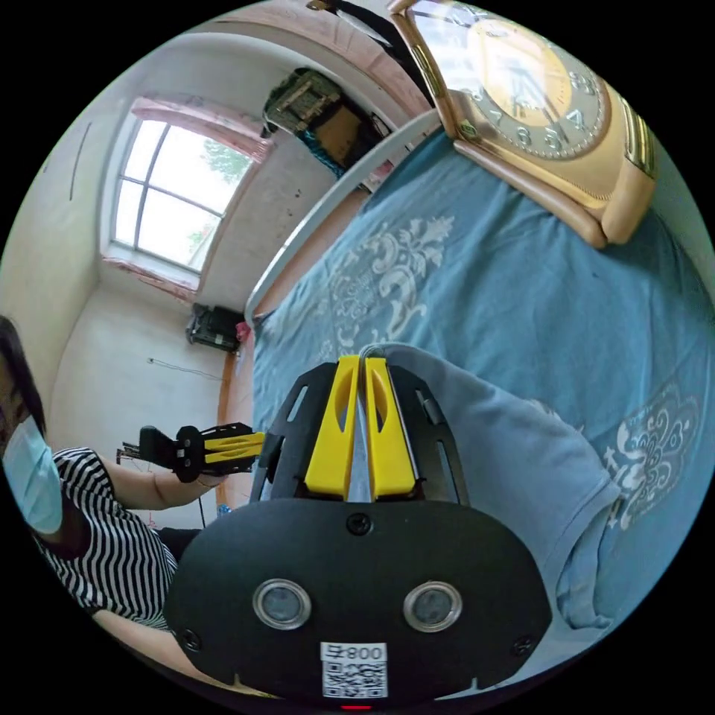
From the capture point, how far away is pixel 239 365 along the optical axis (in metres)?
3.56

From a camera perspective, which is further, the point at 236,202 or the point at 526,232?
the point at 236,202

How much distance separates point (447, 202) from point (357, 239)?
24.4cm

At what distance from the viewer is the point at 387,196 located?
0.44m

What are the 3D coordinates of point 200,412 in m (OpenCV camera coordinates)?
(-3.143, 0.962, 3.350)

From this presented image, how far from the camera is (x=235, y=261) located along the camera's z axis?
2.87 m

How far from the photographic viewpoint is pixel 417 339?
0.29 metres

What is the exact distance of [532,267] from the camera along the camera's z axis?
199mm

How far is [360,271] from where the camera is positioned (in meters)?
0.44

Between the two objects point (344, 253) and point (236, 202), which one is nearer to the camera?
point (344, 253)

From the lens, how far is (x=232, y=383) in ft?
12.21

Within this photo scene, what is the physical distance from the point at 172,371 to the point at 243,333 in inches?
66.58

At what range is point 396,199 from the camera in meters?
0.41

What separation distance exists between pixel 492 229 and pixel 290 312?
0.59 m

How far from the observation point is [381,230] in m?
0.42

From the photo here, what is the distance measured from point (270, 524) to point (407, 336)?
296 mm

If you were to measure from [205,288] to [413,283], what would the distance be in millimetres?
4266

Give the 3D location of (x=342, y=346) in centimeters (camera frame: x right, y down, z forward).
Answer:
(-3.7, -3.4, 41.4)

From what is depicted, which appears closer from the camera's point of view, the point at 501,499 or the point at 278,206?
the point at 501,499

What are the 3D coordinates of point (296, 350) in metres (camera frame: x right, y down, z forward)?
(-0.179, -0.036, 0.559)

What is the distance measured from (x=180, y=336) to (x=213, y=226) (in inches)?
90.93

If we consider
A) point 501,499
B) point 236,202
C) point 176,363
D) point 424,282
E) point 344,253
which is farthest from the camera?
point 176,363

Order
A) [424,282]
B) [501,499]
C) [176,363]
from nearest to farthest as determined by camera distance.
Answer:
[501,499] → [424,282] → [176,363]
